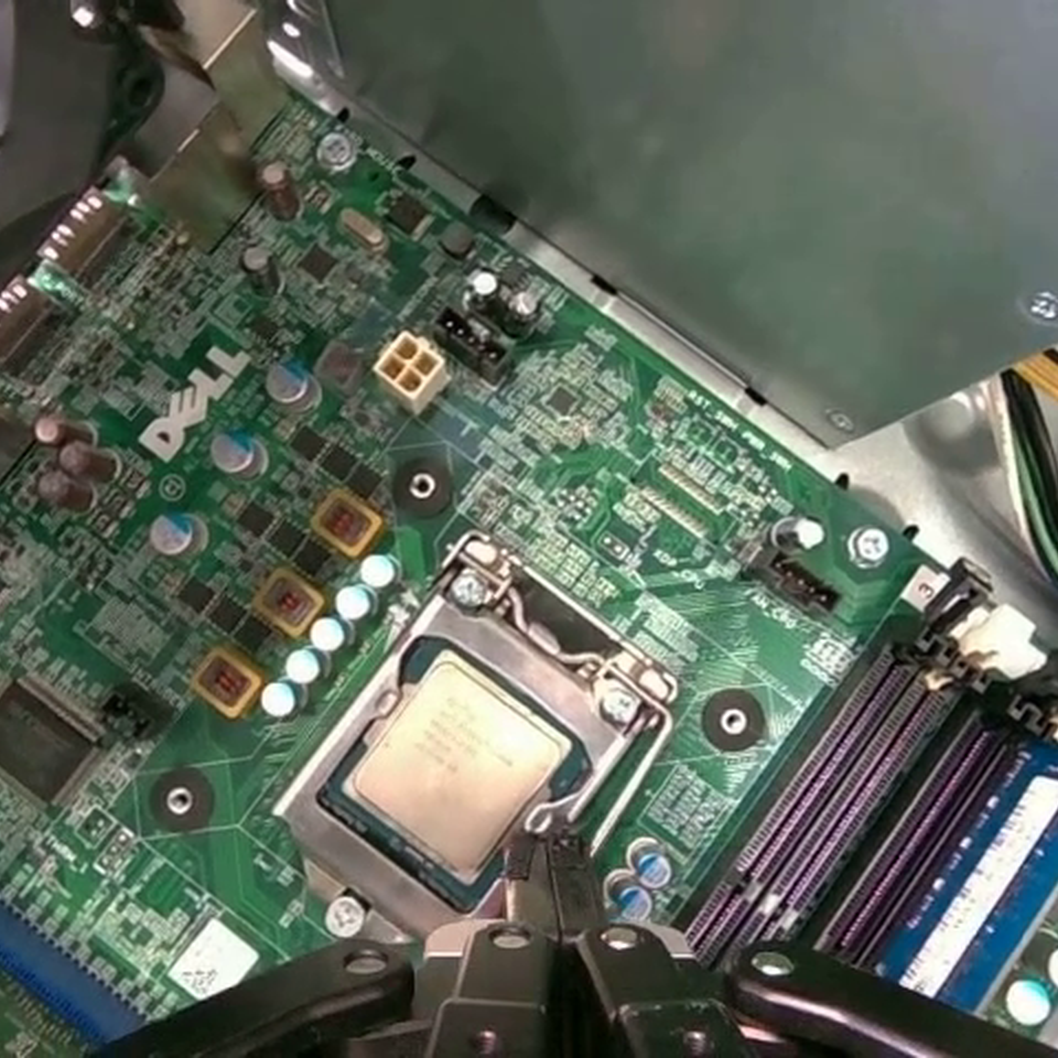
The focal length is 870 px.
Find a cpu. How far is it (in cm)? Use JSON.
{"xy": [452, 761], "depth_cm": 16.3}
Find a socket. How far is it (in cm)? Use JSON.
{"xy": [631, 702], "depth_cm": 17.0}
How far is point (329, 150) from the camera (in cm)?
18.0
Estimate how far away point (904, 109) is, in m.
0.098
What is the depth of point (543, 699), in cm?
16.5
